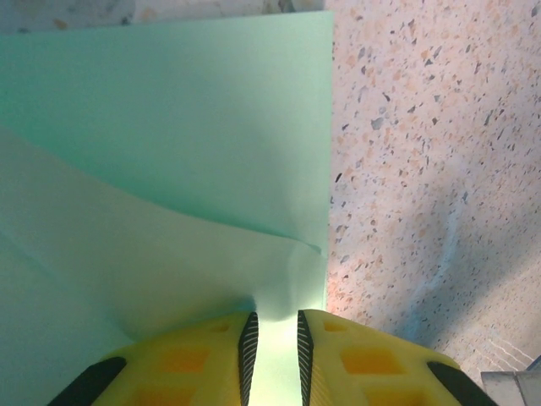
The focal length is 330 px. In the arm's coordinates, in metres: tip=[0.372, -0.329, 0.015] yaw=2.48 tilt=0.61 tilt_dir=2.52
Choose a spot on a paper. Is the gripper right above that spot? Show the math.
Paper: at (172, 207)
Where the gripper would land: (268, 316)
Gap right in the picture ≈ -0.022 m
Gap up in the picture ≈ 0.041 m
Picture right, in the arm's axes = (cos(yaw), sin(yaw)) = (cos(2.48), sin(2.48)) = (-0.789, 0.614)
Picture up, in the arm's axes = (-sin(yaw), cos(yaw)) = (-0.614, -0.789)
Move = gap right × picture right + gap up × picture up = -0.022 × (-0.789, 0.614) + 0.041 × (-0.614, -0.789) = (-0.008, -0.046) m
New position = tip + move = (0.372, -0.329) + (-0.008, -0.046) = (0.364, -0.375) m
Length of the move = √((-0.008)² + (-0.046)²) = 0.047 m
Lined up (within 0.02 m)? 0.047 ≥ 0.02, so no
